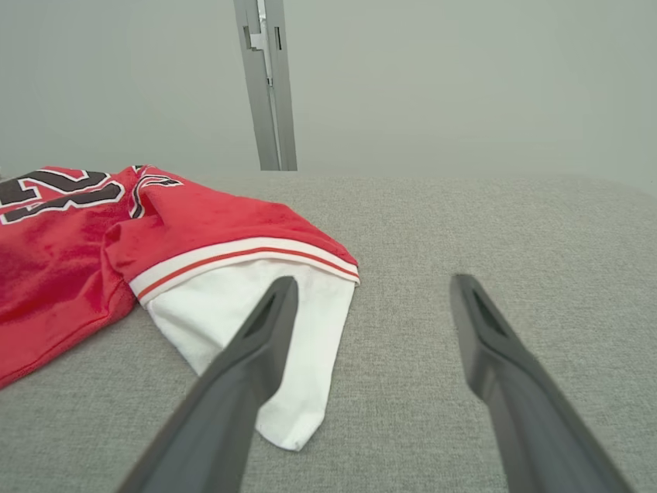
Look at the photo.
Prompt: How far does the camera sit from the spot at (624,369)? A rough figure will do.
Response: 21 cm

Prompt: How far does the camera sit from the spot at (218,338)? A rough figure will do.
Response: 20 cm

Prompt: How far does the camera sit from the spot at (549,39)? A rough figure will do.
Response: 62 cm

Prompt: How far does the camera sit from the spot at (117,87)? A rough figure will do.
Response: 74 cm

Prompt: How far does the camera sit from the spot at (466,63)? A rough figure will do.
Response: 65 cm

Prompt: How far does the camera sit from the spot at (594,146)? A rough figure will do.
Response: 71 cm

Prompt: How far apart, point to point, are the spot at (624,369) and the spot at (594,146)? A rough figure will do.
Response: 67 cm

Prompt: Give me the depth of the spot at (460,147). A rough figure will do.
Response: 74 cm

